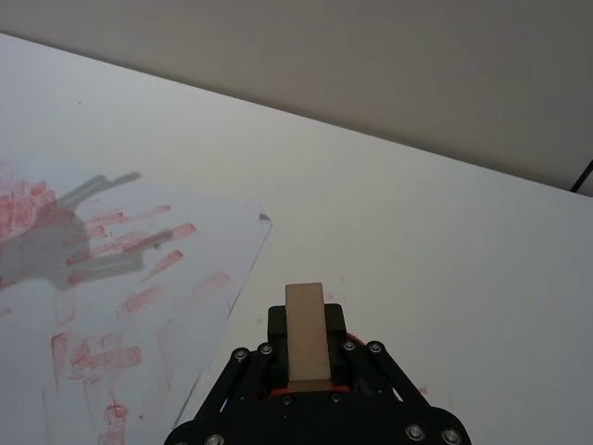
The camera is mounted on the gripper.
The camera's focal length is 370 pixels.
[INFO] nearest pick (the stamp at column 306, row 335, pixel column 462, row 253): stamp at column 306, row 335
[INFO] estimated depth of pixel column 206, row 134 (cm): 37.8
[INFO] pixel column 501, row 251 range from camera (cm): 28.0
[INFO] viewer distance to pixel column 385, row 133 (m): 0.388
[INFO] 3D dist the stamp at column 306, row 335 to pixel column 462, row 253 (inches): 7.1
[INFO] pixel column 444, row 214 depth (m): 0.305
